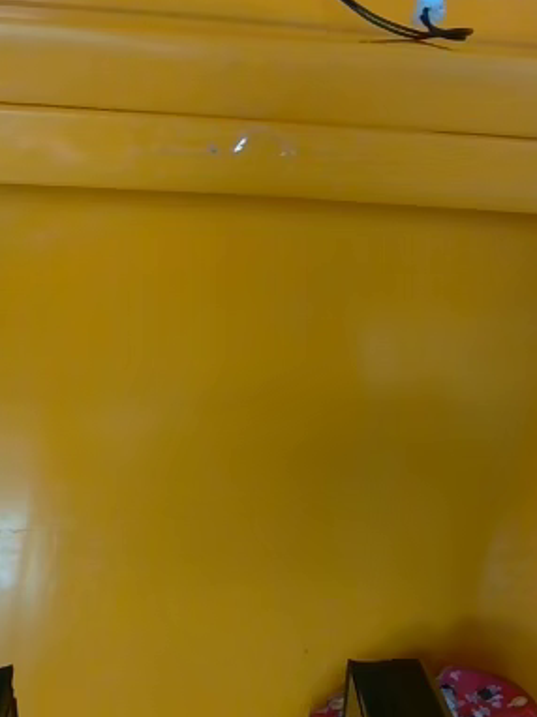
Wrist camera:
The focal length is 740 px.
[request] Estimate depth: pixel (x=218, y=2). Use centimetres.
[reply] 19.3 cm.
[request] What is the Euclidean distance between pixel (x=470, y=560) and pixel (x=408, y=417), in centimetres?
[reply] 6.8 cm.
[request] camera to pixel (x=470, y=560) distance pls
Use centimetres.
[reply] 28.3 cm.
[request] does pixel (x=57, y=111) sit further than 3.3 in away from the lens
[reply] Yes.
